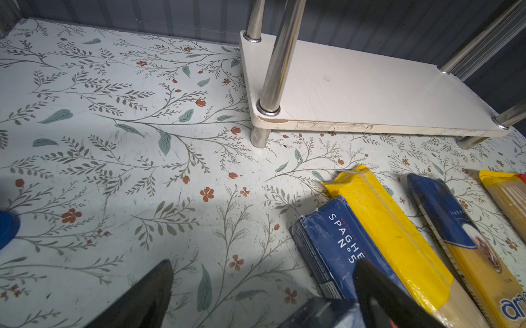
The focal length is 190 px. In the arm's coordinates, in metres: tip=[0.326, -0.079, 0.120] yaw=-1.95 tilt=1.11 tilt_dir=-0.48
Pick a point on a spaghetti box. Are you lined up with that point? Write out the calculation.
Spaghetti box: pixel (333, 240)
Going straight down, the gripper lands at: (240, 288)
Offset right in the picture ≈ 0.086 m
Offset up in the picture ≈ 0.035 m
Picture right, in the arm's axes = (cos(yaw), sin(yaw)) = (cos(-1.95), sin(-1.95)) = (-0.370, -0.929)
Picture up, in the arm's axes = (-sin(yaw), cos(yaw)) = (0.929, -0.370)
Move = offset right × picture right + offset up × picture up = 0.086 × (-0.370, -0.929) + 0.035 × (0.929, -0.370) = (0.001, -0.093) m
Target = tip + move = (0.326, -0.079) + (0.001, -0.093) = (0.327, -0.172) m
Length of the move = √(0.001² + (-0.093)²) = 0.093 m
Lined up (within 0.02 m)? 0.093 ≥ 0.02, so no
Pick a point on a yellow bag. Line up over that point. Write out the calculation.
Yellow bag: pixel (420, 270)
Going straight down, the gripper lands at: (240, 288)
Offset right in the picture ≈ 0.195 m
Offset up in the picture ≈ 0.014 m
Picture right, in the arm's axes = (cos(yaw), sin(yaw)) = (cos(-1.95), sin(-1.95)) = (-0.370, -0.929)
Picture up, in the arm's axes = (-sin(yaw), cos(yaw)) = (0.929, -0.370)
Move = offset right × picture right + offset up × picture up = 0.195 × (-0.370, -0.929) + 0.014 × (0.929, -0.370) = (-0.059, -0.186) m
Target = tip + move = (0.326, -0.079) + (-0.059, -0.186) = (0.267, -0.265) m
Length of the move = √((-0.059)² + (-0.186)²) = 0.195 m
Lined up before moving (within 0.02 m)? 0.195 ≥ 0.02, so no
